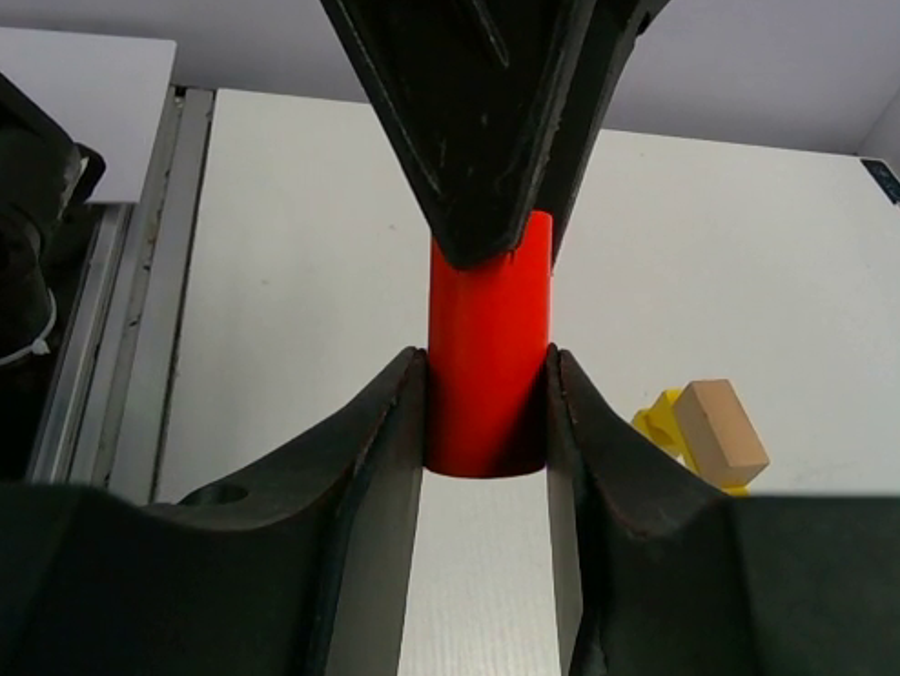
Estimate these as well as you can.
Question: To bring the tan block near column 718, row 430 to the red cylinder, is the motion to the right or to the left in the image?
Answer: Left

Question: If the gripper fingers can only open to 68 millimetres, is the tan block near column 718, row 430 narrow enough to fit between them? (yes/no)
Answer: Yes

Question: The tan block near column 718, row 430 remains still. In the picture, must the red cylinder travel down or up to get to it?
Answer: Down

Question: Is the red cylinder at a smaller or larger distance from the camera than the tan block near column 718, row 430? Say closer or farther.
Answer: Closer

